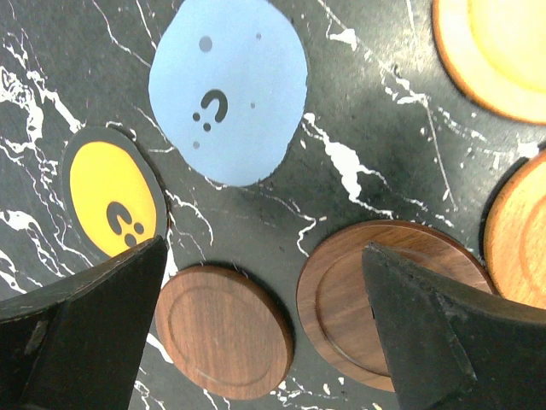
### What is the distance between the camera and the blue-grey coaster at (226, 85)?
0.157 m

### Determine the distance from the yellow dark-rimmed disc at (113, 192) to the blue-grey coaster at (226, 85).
0.099 m

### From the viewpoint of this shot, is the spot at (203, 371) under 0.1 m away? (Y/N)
N

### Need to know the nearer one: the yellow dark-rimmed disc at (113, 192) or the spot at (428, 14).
The spot at (428, 14)

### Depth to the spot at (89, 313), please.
0.088 m

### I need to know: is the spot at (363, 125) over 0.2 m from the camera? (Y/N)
N

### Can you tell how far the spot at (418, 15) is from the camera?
0.125 m

